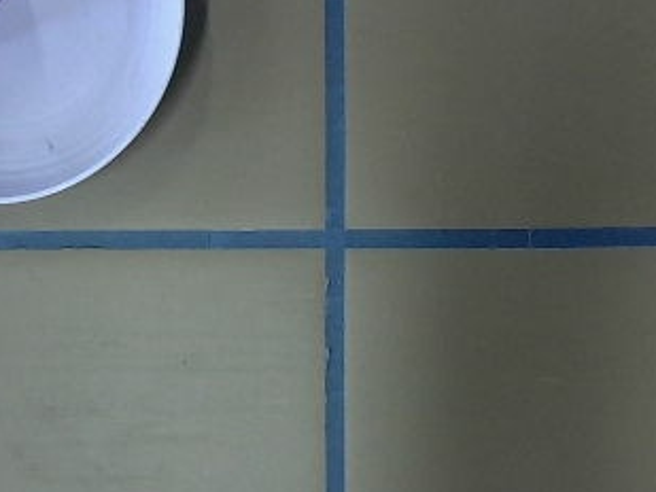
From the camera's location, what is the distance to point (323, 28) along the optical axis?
494 mm

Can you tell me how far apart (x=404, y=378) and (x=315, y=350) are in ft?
0.16

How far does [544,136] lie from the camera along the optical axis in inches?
19.38

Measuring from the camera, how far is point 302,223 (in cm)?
50.3

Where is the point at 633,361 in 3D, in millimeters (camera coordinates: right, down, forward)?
(154, 59, 500)

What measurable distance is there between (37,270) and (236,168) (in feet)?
0.39

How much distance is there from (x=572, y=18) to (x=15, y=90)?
283 millimetres

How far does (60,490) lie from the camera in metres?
0.52

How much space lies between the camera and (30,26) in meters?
0.50

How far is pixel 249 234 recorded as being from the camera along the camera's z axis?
1.657 ft

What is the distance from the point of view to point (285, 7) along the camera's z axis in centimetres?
49.4

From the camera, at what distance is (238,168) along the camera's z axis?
0.50 metres

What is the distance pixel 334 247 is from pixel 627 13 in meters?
0.18

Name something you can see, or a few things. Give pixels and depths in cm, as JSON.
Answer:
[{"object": "lavender plate", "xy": [85, 60], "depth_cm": 49.9}]

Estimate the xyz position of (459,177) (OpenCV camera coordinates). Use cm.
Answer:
(6.6, -3.5, 49.6)
